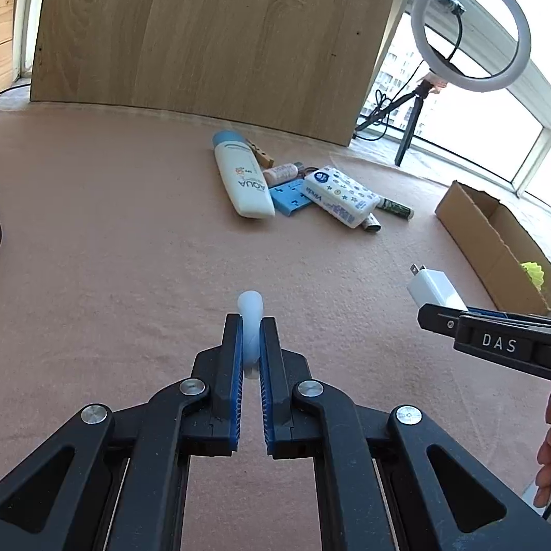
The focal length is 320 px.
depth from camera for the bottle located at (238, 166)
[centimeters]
It's 31.3 cm away.

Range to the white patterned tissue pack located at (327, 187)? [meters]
Depth: 0.328 m.

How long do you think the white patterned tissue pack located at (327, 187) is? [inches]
I'd say 3.1 in.

